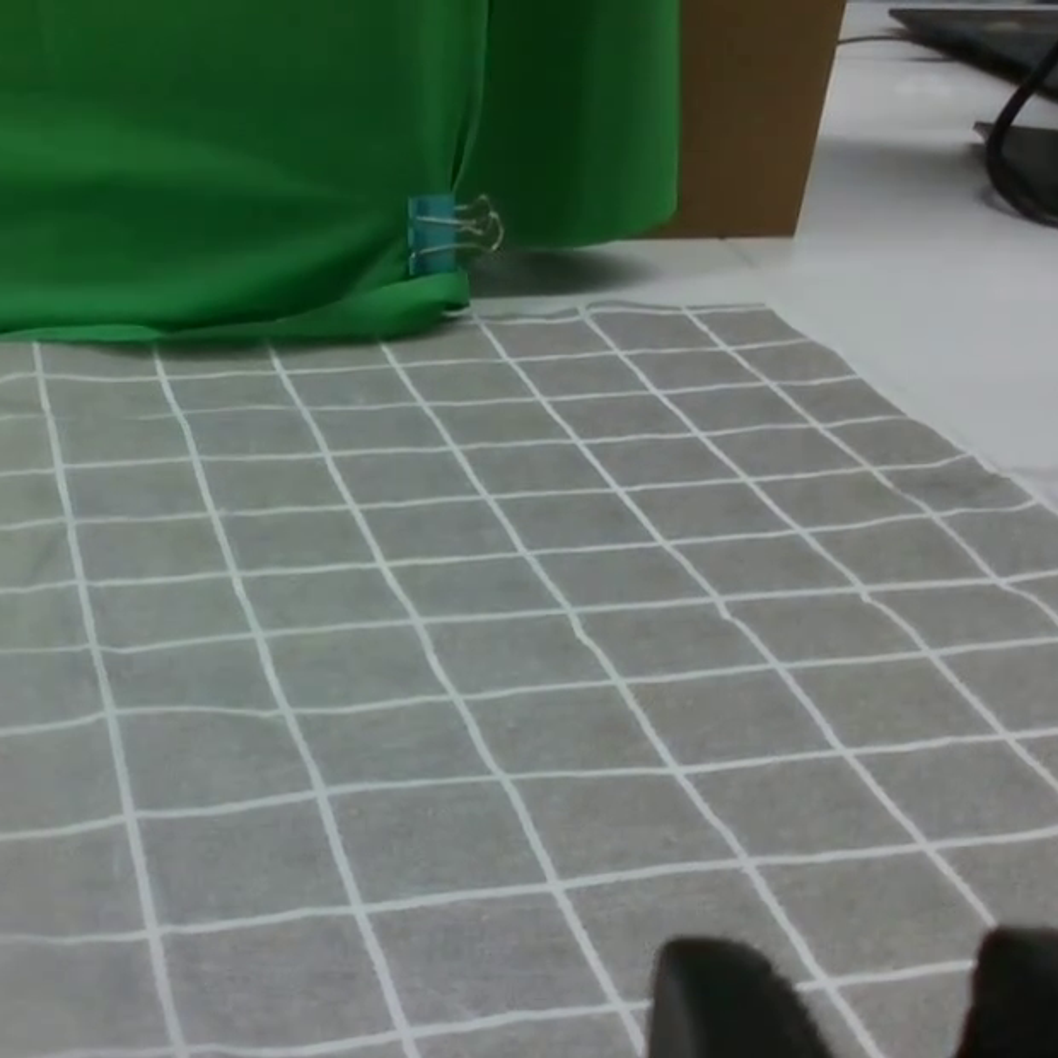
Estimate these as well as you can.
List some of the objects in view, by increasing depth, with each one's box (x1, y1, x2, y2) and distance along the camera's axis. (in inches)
- blue clip: [408, 195, 464, 276]; 23.8 in
- green cloth: [461, 0, 679, 247]; 24.5 in
- brown cardboard box: [648, 0, 845, 237]; 27.0 in

